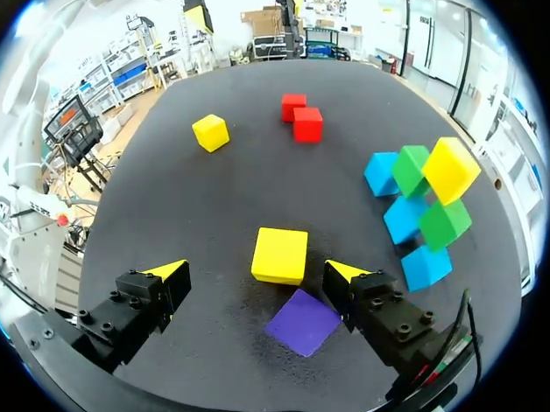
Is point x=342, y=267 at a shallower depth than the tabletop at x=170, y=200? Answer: yes
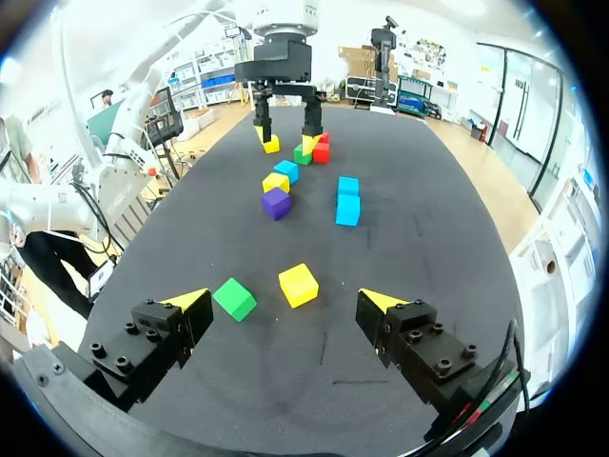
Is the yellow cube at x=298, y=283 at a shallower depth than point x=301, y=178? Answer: yes
